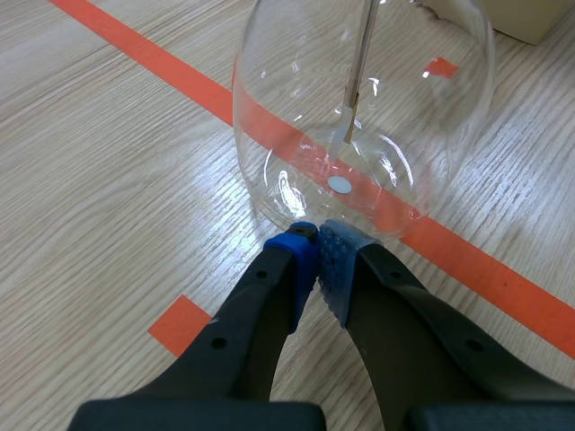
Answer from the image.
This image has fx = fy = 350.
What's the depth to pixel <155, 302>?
Roughly 0.15 metres

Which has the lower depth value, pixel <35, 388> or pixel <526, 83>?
Pixel <35, 388>

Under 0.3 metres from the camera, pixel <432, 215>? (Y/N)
Y

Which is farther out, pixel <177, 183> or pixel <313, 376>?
Pixel <177, 183>

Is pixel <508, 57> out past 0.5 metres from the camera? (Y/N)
N

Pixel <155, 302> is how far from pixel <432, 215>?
Roughly 0.13 metres

